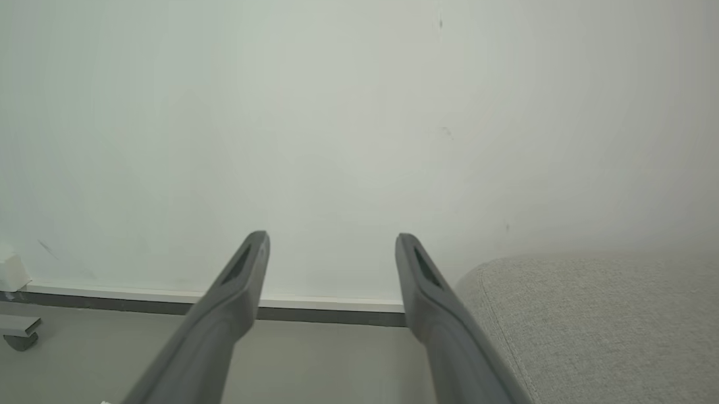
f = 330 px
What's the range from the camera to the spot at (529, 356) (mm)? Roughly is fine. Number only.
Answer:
262
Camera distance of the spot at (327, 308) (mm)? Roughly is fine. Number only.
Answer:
703
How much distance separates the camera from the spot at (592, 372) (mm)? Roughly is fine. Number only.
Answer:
231
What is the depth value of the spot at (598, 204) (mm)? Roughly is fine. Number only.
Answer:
588
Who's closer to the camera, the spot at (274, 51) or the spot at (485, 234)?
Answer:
spot at (274, 51)
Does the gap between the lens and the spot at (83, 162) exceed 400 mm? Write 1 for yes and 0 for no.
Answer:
1
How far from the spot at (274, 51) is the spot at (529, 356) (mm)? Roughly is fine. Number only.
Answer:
528
